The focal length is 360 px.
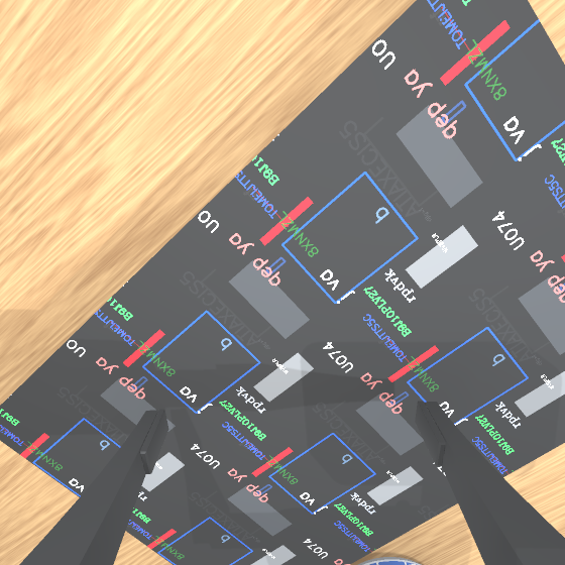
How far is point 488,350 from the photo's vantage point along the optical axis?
0.448ft

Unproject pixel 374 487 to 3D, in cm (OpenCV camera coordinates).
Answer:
(4.1, 9.2, 16.0)

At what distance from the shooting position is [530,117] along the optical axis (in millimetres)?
111

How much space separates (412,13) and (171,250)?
10.4 cm

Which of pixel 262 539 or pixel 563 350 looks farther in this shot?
pixel 262 539

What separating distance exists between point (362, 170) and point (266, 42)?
0.058m

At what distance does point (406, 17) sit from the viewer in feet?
0.338

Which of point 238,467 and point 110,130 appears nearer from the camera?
point 110,130

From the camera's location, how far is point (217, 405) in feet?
0.483

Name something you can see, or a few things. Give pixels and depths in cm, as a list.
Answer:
- book (339, 309): 13.2 cm

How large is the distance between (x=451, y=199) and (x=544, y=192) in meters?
0.030

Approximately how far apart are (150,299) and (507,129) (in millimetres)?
133

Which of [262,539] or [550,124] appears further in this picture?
[262,539]

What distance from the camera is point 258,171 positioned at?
0.385ft

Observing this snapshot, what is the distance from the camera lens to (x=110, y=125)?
135 mm

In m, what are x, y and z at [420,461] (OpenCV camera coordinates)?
(0.059, 0.077, 0.154)

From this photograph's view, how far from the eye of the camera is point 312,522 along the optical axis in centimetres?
16.7

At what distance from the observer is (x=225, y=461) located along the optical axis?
0.514ft
